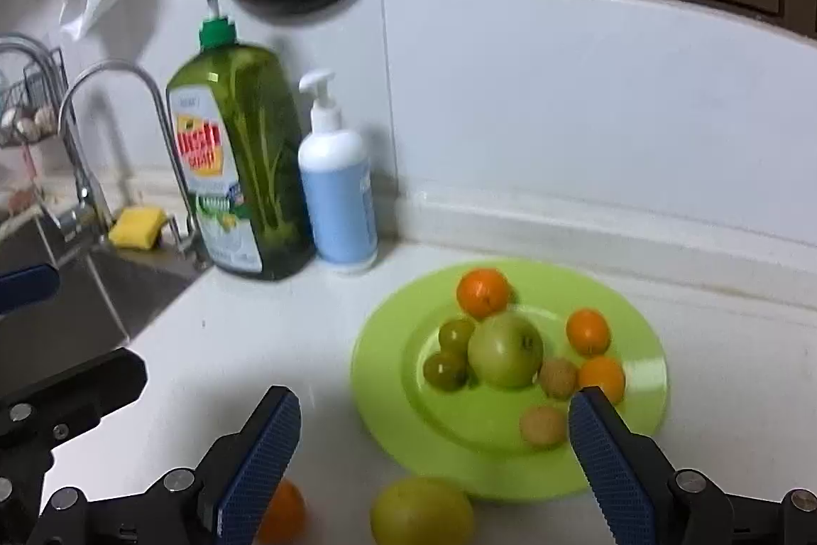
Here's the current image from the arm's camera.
Prompt: Tell me which of the green apple and the yellow-green fruit sits nearer to the lens.
(A) the yellow-green fruit
(B) the green apple
Response: (A) the yellow-green fruit

Prompt: Tell me which of the loose orange and the lime-green plate sits nearer to the lens.
(A) the lime-green plate
(B) the loose orange
Response: (B) the loose orange

Prompt: width check, the green apple vs 0.081 m: is it wider
(A) No
(B) Yes
Response: (A) No

Prompt: So how far is the green apple seen at (x=505, y=350) from the lime-green plate seen at (x=377, y=408)?
(A) 0.09 m
(B) 0.05 m
(C) 0.03 m
Response: (A) 0.09 m

Prompt: Between the loose orange seen at (x=282, y=514) and the yellow-green fruit seen at (x=421, y=521), how far is it?
(A) 0.08 m
(B) 0.05 m
Response: (A) 0.08 m

